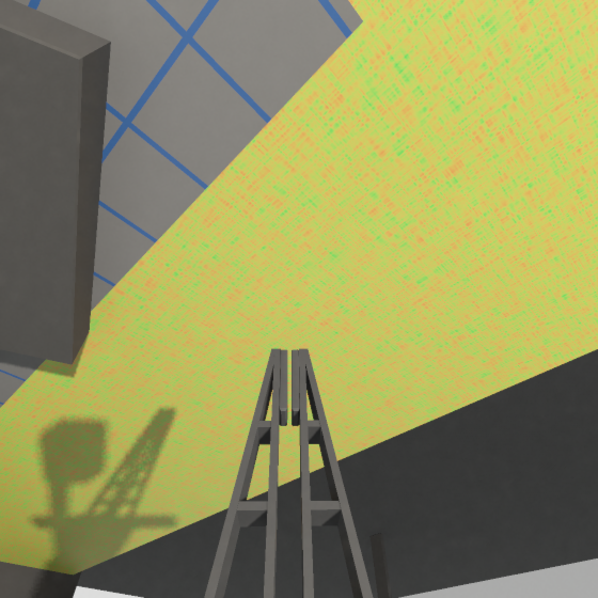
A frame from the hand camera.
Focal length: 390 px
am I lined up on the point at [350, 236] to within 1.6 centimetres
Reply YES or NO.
NO
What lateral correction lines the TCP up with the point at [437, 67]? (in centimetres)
5.7 centimetres to the right
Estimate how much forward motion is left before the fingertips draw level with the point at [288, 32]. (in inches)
about 3.9 inches
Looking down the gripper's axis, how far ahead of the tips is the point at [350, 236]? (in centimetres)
about 10.3 centimetres
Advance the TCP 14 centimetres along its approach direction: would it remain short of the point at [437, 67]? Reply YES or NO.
NO
